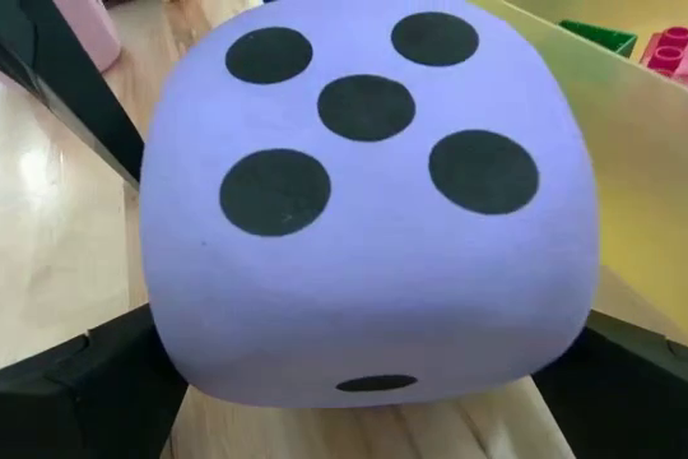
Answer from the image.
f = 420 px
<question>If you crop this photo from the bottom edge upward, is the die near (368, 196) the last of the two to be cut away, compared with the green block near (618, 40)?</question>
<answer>No.</answer>
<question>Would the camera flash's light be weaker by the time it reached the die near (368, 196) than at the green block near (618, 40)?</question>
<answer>No.</answer>
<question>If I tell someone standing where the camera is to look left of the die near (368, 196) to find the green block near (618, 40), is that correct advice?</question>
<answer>No.</answer>
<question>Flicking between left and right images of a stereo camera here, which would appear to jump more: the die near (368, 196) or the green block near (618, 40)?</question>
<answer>The die.</answer>
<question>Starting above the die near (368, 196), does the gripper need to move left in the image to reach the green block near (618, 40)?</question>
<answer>No.</answer>
